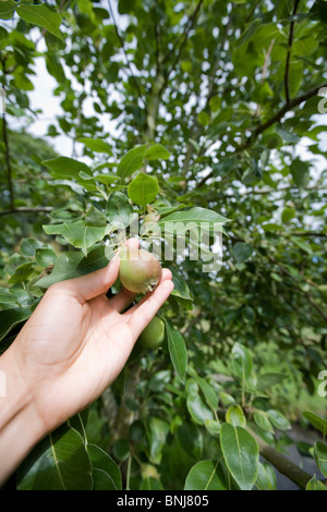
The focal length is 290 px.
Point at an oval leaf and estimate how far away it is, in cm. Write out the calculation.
Position in the image: (240, 454)
Edges: (227, 423), (251, 488)
Size in the image = √((251 - 227)² + (488 - 423)²) = 69 px
Physical size ≈ 6.9 cm
Depth = focal length × physical size / size in the image = 290 × 6.9 / 69 = 29.0 cm
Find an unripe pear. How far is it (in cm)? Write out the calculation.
Position in the image: (138, 270)
Edges: (123, 248), (153, 290)
Size in the image = √((153 - 123)² + (290 - 248)²) = 52 px
Physical size ≈ 4.6 cm
Depth = focal length × physical size / size in the image = 290 × 4.6 / 52 = 25.7 cm
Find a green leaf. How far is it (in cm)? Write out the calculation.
Position in the image: (57, 463)
Edges: (17, 484), (85, 450)
Size in the image = √((85 - 17)² + (484 - 450)²) = 76 px
Physical size ≈ 5.4 cm
Depth = focal length × physical size / size in the image = 290 × 5.4 / 76 = 20.6 cm
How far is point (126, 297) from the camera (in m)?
0.33
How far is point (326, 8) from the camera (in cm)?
28.6
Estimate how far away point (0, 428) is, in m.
0.21
